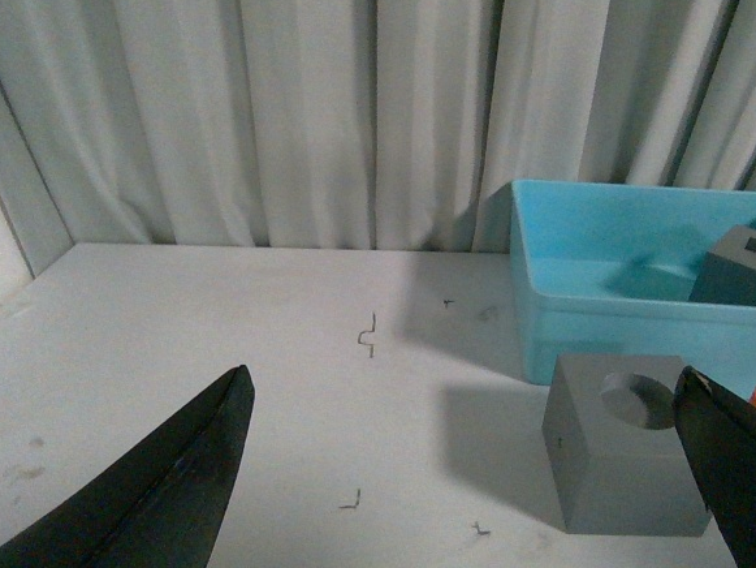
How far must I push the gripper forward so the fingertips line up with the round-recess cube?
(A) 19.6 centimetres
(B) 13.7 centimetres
(B) 13.7 centimetres
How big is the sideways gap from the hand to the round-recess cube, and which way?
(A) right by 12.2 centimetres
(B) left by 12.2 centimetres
(A) right by 12.2 centimetres
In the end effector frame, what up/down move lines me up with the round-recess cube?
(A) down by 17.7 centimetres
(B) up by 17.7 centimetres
(A) down by 17.7 centimetres
